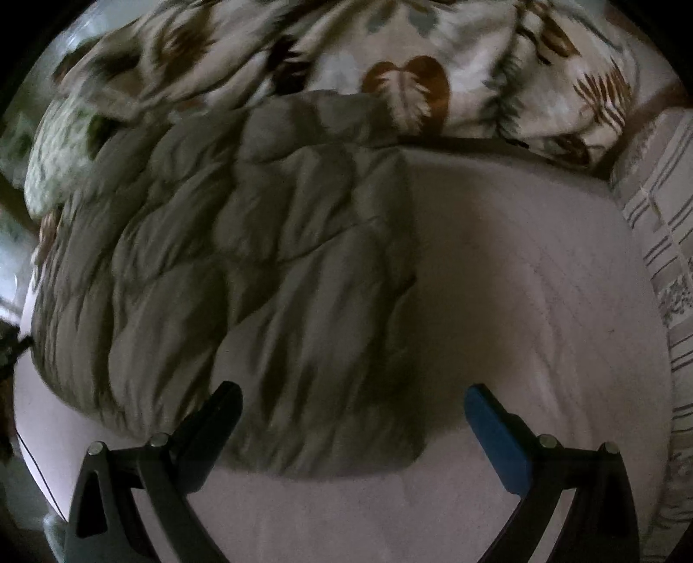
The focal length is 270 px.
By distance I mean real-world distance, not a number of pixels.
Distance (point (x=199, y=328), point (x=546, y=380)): 26.2 cm
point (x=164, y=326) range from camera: 12.3 cm
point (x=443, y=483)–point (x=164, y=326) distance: 21.6 cm
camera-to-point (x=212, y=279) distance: 14.0 cm
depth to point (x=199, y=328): 13.1 cm
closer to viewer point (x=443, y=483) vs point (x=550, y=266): point (x=443, y=483)
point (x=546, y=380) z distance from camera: 17.7 cm
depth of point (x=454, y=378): 18.8 cm
